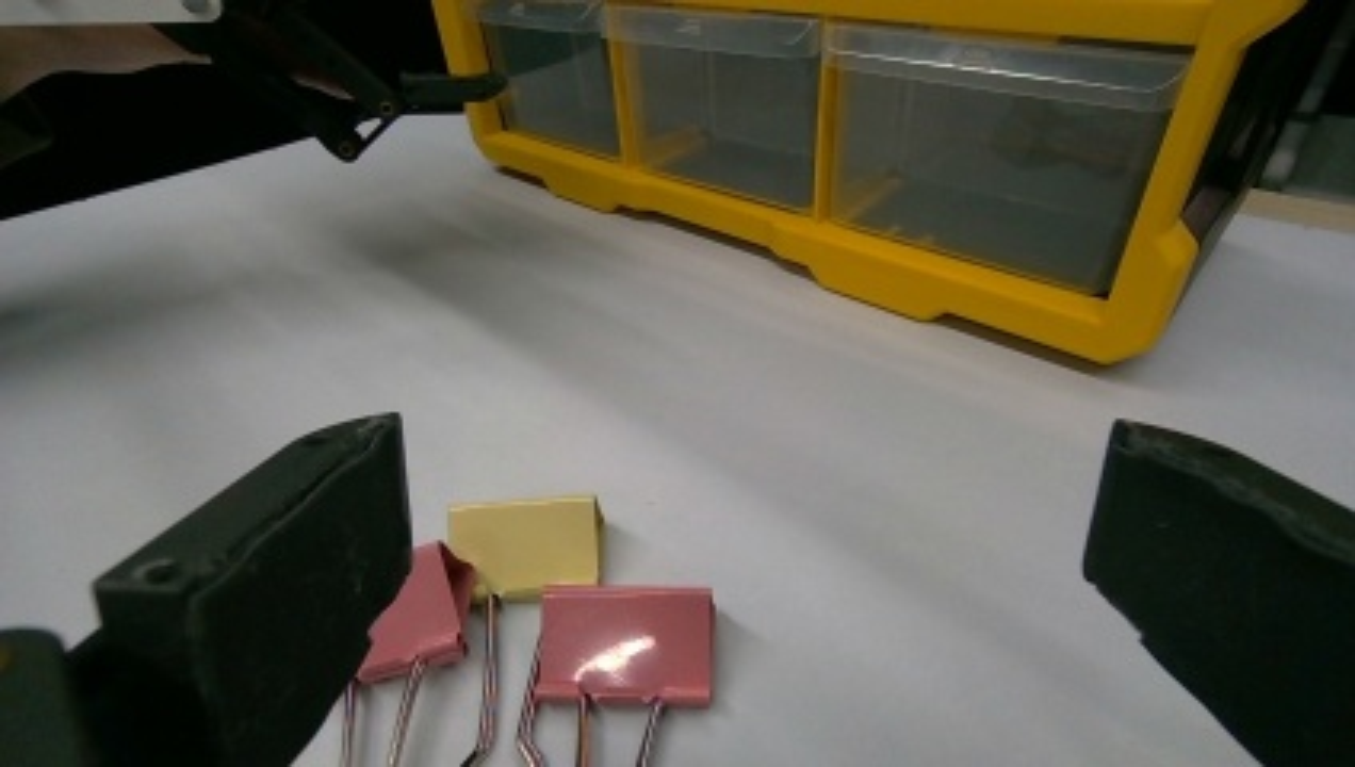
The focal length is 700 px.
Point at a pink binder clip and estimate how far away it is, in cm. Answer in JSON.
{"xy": [627, 634], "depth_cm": 16.7}
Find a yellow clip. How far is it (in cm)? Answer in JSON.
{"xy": [528, 541], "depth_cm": 19.0}
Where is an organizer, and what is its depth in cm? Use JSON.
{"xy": [957, 148], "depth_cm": 25.1}
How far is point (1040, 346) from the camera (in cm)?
26.1
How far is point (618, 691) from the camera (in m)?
0.161
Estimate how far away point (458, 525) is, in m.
0.191
